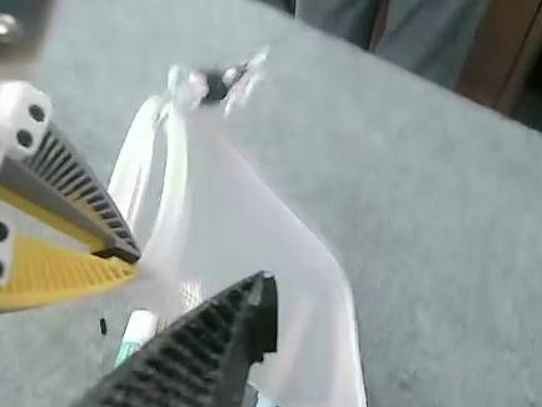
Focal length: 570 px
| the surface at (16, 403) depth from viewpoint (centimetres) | 35.7 |
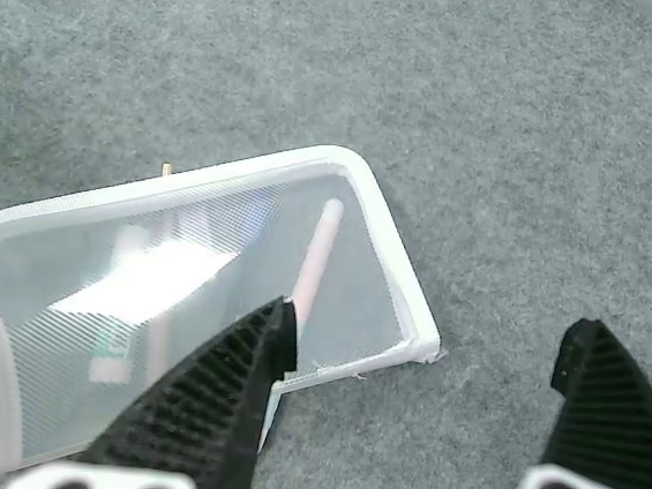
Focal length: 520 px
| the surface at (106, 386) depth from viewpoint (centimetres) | 23.2 |
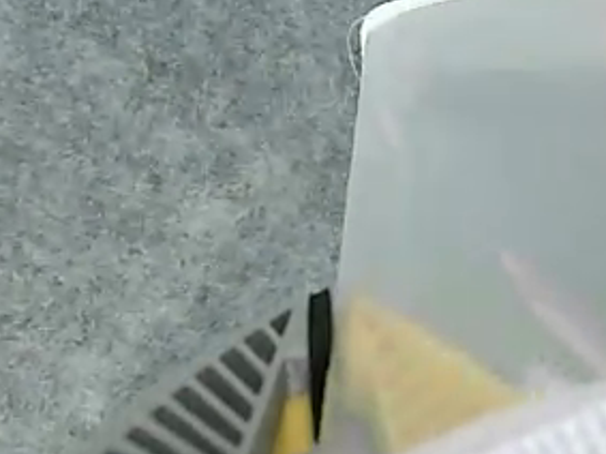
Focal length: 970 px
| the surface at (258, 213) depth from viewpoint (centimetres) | 26.4 |
